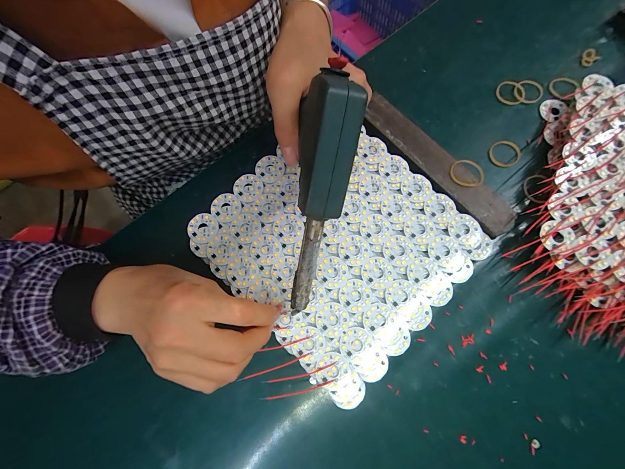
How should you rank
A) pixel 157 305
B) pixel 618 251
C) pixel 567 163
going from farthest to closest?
pixel 567 163 > pixel 618 251 > pixel 157 305

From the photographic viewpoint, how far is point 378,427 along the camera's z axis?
0.784 ft

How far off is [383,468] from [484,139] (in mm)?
340

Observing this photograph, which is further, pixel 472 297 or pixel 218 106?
pixel 472 297

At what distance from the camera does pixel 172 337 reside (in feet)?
0.595

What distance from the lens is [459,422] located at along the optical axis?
9.41 inches

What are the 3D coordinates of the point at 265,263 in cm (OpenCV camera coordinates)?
(-4.6, 2.8, 26.7)

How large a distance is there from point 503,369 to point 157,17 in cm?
39.2

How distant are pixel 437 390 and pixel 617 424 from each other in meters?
0.151

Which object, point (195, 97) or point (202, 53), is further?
point (195, 97)

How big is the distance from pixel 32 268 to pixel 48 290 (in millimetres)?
24

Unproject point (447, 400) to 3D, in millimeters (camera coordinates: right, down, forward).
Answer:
(121, 149, 244)

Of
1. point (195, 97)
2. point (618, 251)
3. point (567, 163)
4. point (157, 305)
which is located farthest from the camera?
point (567, 163)

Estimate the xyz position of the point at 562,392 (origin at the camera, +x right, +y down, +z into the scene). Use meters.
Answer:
(0.224, 0.141, 0.242)

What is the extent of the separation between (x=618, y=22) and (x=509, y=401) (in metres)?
0.454

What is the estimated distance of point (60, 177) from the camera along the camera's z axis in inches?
10.00

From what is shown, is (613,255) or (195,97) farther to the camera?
(613,255)

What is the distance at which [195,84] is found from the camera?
20.7cm

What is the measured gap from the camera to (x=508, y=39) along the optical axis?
0.342 meters

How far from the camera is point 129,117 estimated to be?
197 millimetres

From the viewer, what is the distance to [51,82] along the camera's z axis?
165mm

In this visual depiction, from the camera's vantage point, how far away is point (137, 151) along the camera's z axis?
0.225 metres

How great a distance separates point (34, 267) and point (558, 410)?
1.502ft
